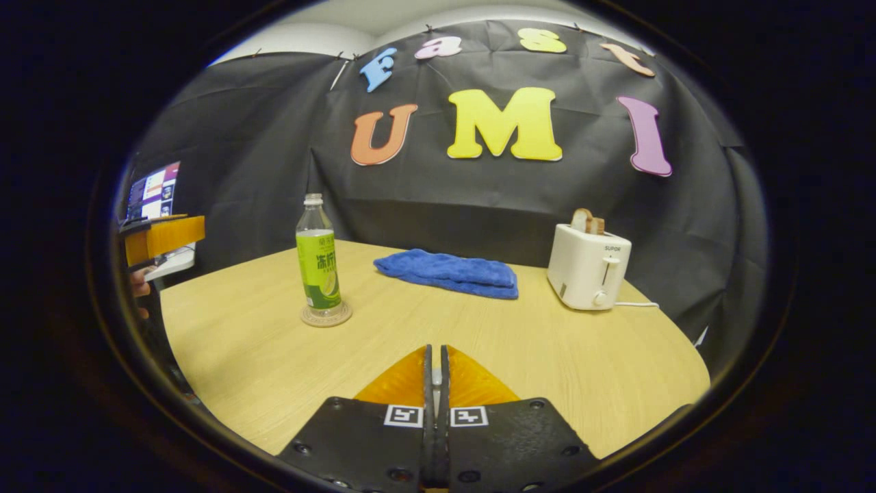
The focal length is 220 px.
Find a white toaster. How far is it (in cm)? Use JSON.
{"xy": [588, 255], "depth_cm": 33.2}
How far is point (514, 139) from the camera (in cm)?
53.0
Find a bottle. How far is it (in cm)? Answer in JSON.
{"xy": [315, 233], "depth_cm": 27.5}
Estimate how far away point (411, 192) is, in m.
0.69
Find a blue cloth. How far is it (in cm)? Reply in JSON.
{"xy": [475, 276], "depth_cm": 47.6}
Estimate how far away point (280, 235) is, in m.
0.70
